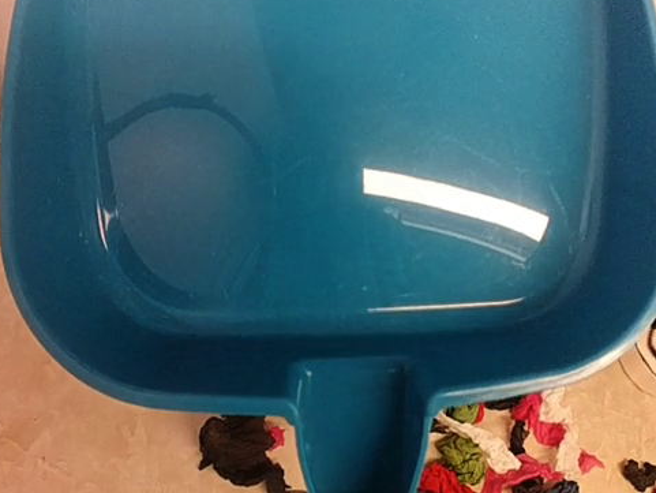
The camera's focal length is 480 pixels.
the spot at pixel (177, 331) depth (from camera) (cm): 9
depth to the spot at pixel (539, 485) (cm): 38
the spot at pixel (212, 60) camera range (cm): 9
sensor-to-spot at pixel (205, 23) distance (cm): 9
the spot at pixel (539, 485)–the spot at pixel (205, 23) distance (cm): 45
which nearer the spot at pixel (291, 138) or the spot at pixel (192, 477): spot at pixel (291, 138)
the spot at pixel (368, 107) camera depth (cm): 9
